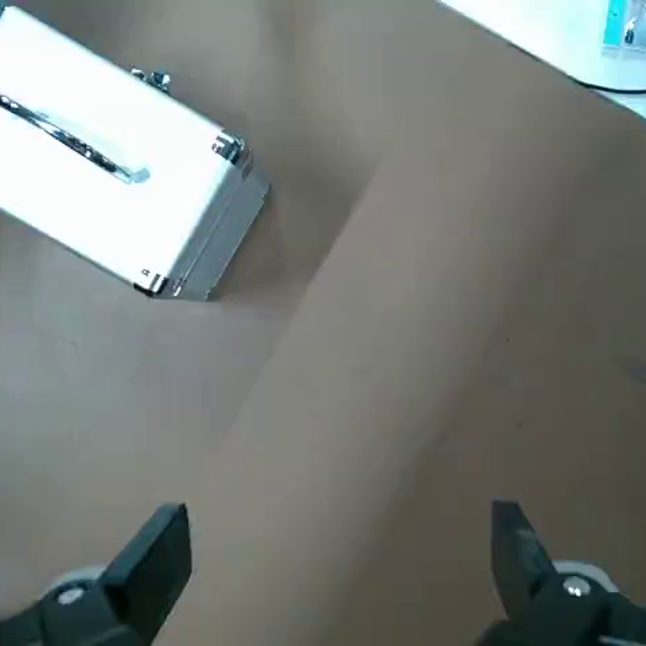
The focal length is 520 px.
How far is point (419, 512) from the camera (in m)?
0.611
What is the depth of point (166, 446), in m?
0.600
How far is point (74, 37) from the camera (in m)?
0.587
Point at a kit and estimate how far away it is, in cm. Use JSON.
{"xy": [102, 150], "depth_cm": 43.2}
